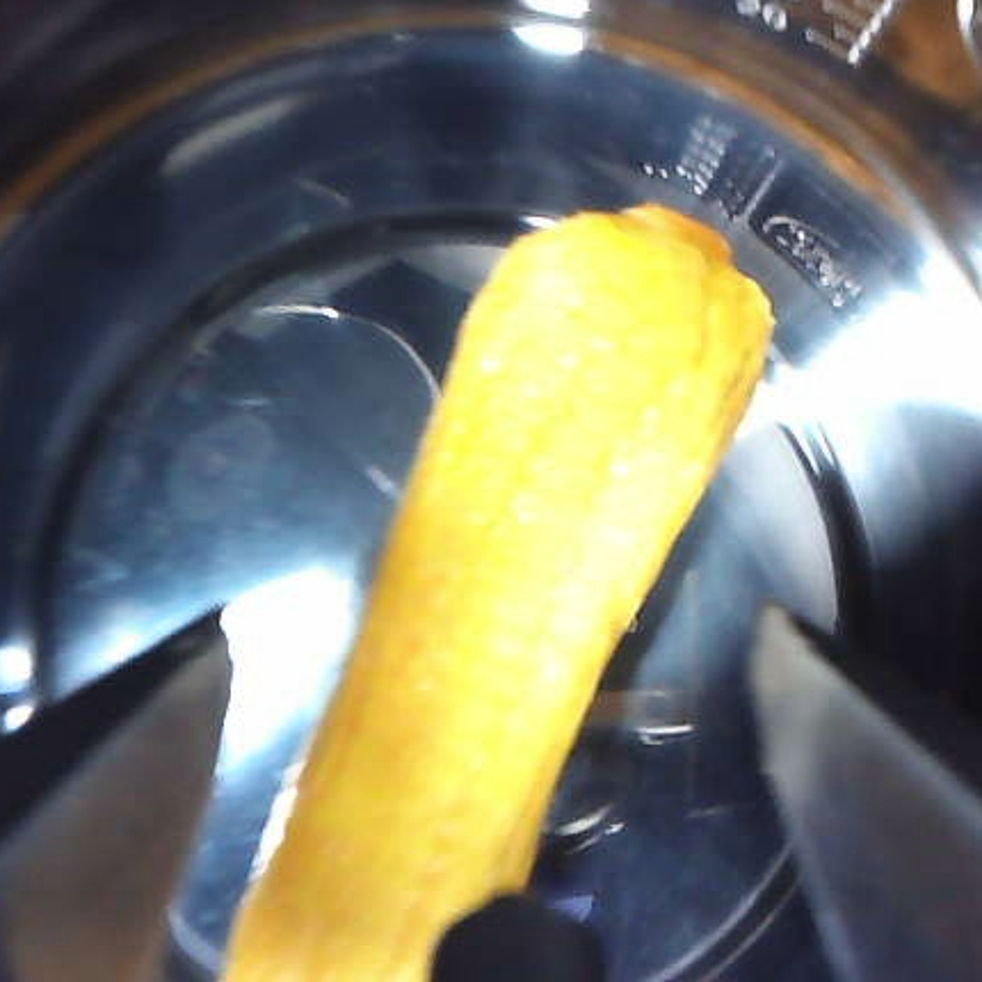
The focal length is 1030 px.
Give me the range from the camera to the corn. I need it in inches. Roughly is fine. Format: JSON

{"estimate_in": 5}

